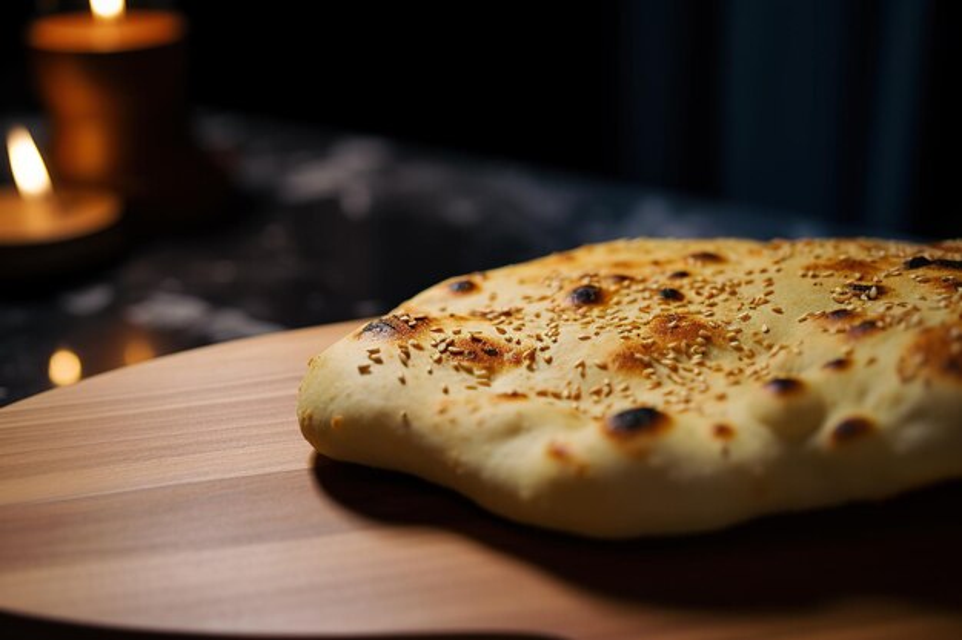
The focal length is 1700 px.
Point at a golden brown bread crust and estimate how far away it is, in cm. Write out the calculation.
Location: (663, 382)
Endpoints: (298, 405), (958, 364)
Size in the image = √((958 - 298)² + (405 - 364)²) = 661 px
Real size ≈ 18.0 cm
Depth = focal length · real size / size in the image = 1700 · 18.0 / 661 = 46.3 cm
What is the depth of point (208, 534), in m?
0.452
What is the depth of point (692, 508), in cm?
43.0
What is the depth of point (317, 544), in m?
0.447
